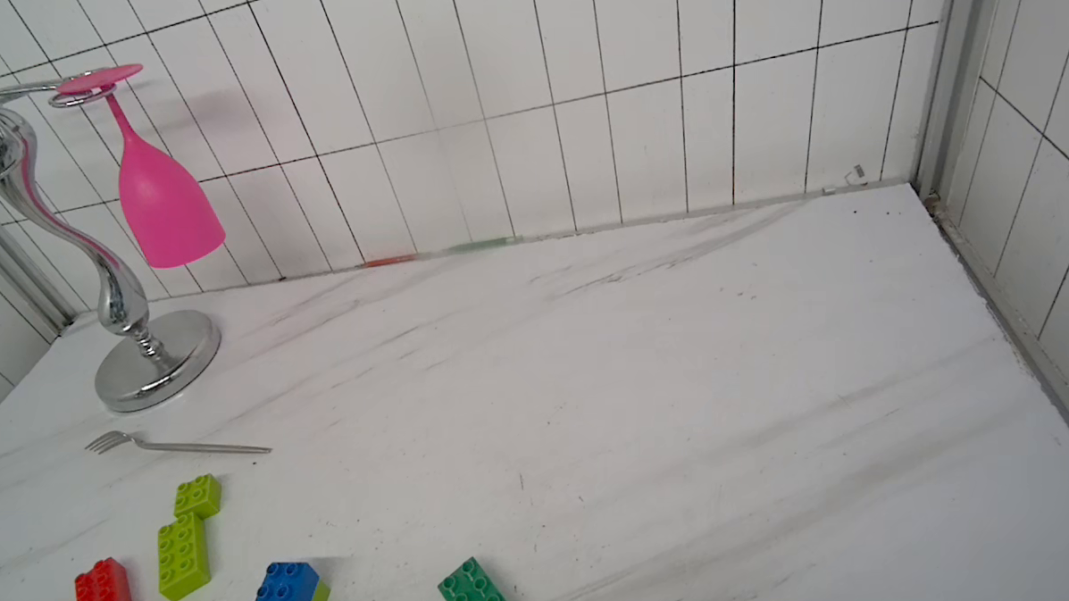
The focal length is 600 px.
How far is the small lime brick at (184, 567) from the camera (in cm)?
48.1
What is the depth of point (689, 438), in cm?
47.8
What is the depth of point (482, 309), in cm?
65.7
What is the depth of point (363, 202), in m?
0.75
